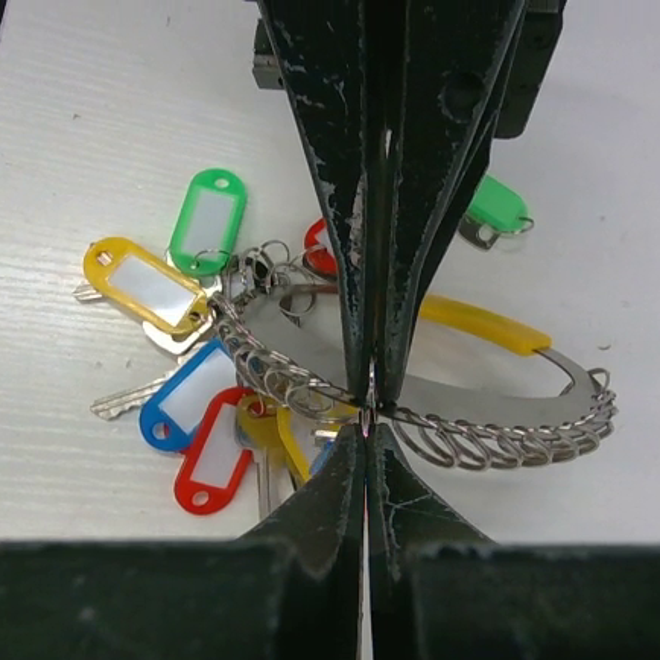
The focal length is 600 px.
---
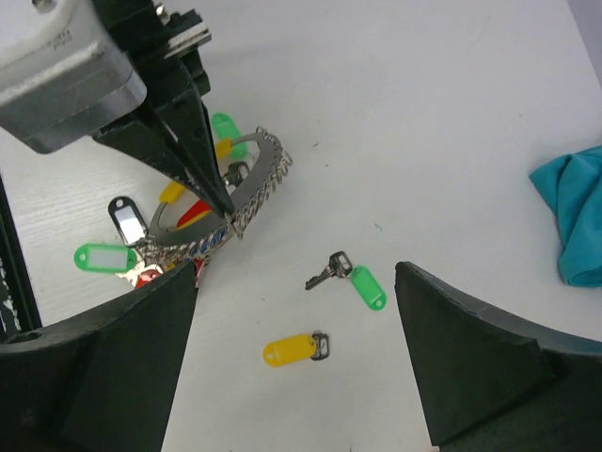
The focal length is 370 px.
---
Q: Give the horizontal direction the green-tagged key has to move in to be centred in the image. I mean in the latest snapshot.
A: Right
